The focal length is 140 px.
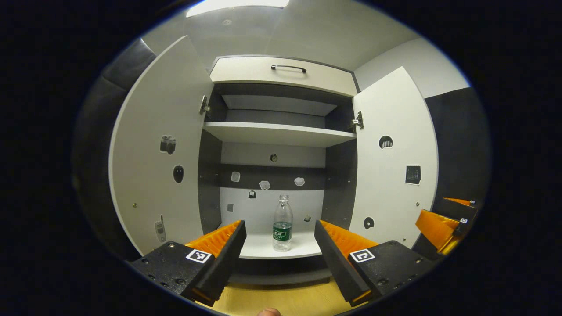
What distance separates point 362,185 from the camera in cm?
35.4

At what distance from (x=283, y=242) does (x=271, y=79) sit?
583 mm

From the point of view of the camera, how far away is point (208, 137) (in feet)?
1.39

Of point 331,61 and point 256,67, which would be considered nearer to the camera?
point 256,67

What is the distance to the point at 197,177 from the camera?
0.34m

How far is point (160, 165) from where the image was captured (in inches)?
7.16

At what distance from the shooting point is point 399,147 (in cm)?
23.0

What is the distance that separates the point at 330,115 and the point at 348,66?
1.57m

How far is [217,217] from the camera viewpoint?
0.51 metres

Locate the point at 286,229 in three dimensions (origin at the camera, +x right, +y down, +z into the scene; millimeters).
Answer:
(20, 244, 388)

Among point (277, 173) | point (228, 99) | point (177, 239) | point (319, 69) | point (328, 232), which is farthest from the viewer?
point (277, 173)

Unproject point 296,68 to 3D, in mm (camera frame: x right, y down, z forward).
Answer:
(53, -352, 377)

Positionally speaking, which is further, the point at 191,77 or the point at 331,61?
the point at 331,61

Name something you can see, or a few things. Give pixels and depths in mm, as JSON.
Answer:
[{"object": "green label", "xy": [282, 224], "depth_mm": 392}, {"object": "open grey-and-white cabinet", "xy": [281, 75], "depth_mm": 373}]

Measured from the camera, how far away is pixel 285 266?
42.9 centimetres

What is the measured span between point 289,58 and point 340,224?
703mm

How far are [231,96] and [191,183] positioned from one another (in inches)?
15.28

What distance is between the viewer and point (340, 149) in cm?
51.2
